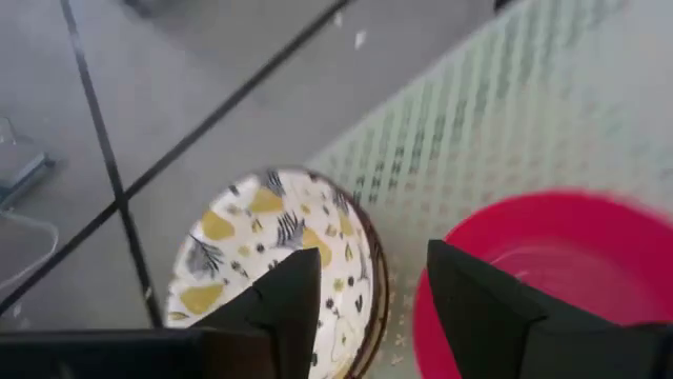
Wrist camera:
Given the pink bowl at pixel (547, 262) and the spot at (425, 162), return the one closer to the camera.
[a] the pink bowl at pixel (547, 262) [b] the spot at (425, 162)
[a] the pink bowl at pixel (547, 262)

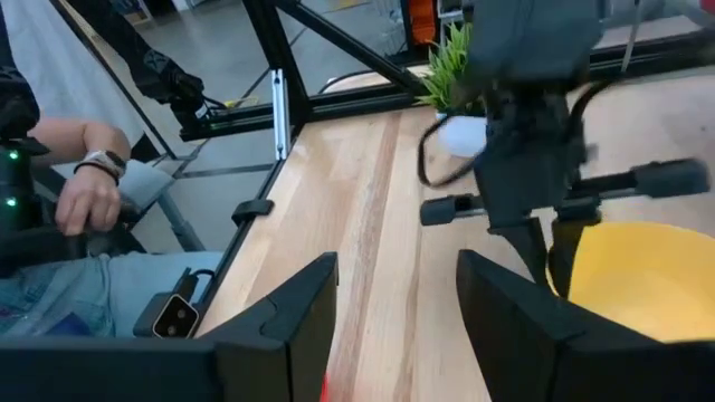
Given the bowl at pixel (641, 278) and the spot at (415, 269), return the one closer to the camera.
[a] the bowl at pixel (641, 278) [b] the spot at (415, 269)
[a] the bowl at pixel (641, 278)

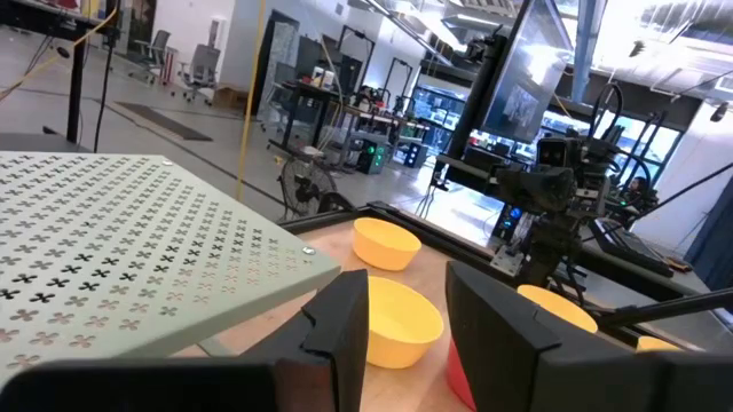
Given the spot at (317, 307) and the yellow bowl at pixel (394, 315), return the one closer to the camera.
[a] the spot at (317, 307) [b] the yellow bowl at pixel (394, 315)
[a] the spot at (317, 307)

